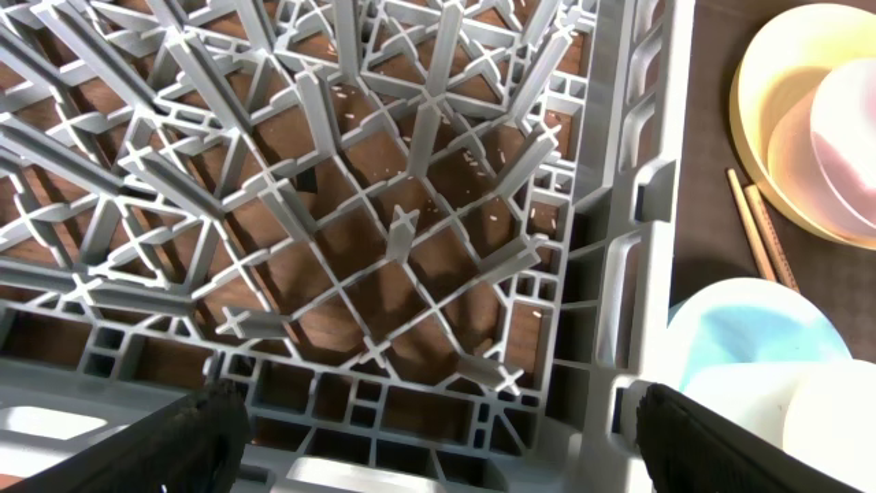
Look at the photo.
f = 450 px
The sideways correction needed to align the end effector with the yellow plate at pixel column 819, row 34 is 27.8cm to the right.
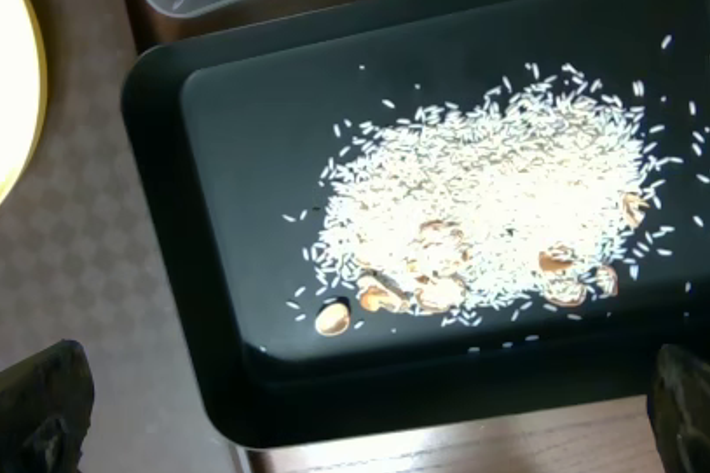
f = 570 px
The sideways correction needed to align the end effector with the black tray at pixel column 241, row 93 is 5.9cm to the left.
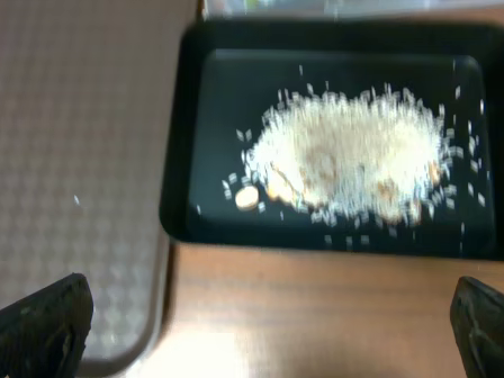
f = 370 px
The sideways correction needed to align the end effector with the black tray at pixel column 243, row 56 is 2.3cm to the left.
